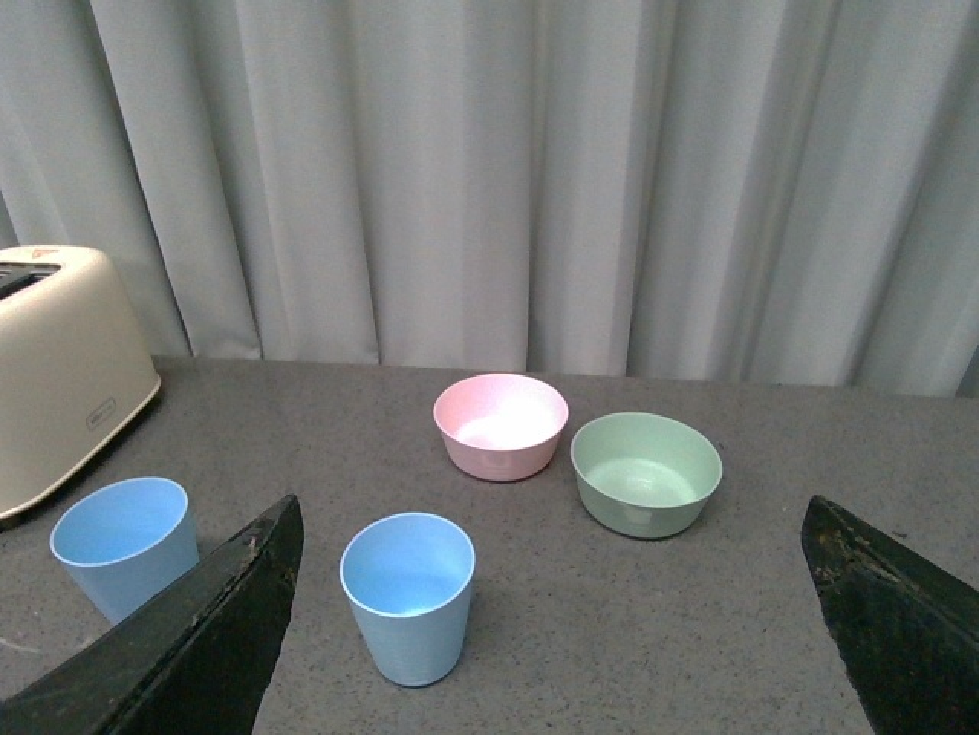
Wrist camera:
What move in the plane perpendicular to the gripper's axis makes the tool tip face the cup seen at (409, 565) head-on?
6.2 cm left, 23.8 cm down

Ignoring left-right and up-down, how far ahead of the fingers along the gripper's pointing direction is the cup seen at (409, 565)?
Approx. 20.6 cm

